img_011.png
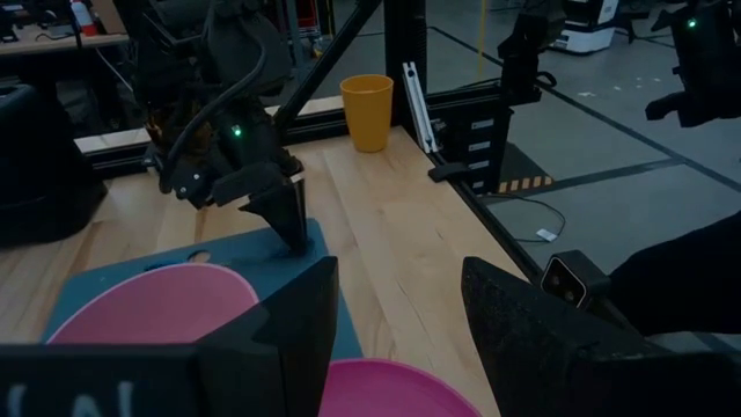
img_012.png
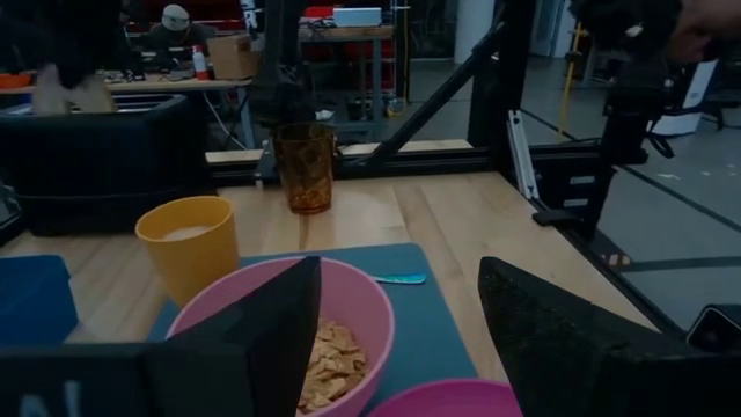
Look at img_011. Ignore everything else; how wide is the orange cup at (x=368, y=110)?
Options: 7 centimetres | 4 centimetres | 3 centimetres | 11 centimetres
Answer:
7 centimetres
